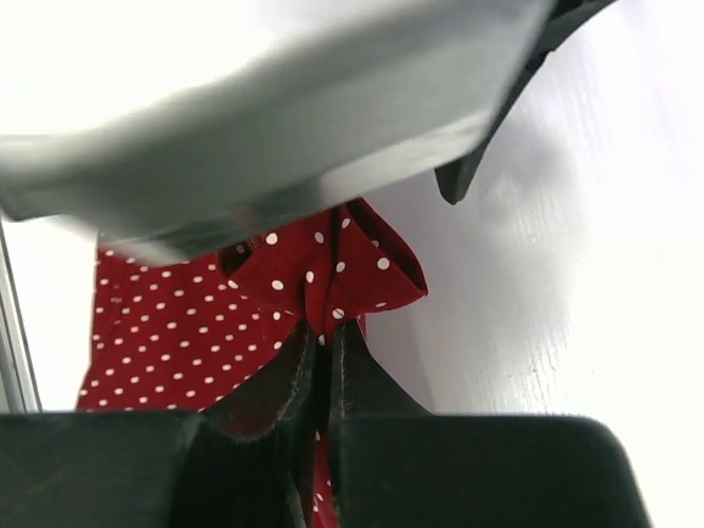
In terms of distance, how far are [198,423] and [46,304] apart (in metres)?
0.338

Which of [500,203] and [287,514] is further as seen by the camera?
[500,203]

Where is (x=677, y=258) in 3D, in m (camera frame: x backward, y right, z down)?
(-0.209, 0.142, -0.002)

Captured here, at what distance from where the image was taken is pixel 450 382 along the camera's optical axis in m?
0.238

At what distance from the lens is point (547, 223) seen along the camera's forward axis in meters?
0.224

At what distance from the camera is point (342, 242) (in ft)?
0.428

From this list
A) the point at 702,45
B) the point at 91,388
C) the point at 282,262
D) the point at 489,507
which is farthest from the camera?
the point at 91,388

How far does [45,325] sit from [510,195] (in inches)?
11.84

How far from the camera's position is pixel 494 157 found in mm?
230

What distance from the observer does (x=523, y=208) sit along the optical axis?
22.7 cm

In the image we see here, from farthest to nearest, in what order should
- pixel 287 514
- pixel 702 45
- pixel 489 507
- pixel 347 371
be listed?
pixel 702 45
pixel 347 371
pixel 287 514
pixel 489 507

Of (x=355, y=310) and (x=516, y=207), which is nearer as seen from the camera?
(x=355, y=310)

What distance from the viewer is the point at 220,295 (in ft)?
0.868

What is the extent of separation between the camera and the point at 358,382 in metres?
0.091

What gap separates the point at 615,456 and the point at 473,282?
206 mm

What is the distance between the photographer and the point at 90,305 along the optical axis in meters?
0.303

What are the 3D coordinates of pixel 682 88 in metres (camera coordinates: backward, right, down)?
(-0.207, 0.143, -0.076)

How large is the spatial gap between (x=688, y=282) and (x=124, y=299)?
0.932 ft

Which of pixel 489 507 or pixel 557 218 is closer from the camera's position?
pixel 489 507

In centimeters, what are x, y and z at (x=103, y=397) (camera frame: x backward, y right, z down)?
(-27.0, -14.2, 7.6)

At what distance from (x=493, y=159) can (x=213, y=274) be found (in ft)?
0.521

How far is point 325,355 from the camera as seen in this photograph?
0.110 m

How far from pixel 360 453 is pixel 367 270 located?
0.323 feet
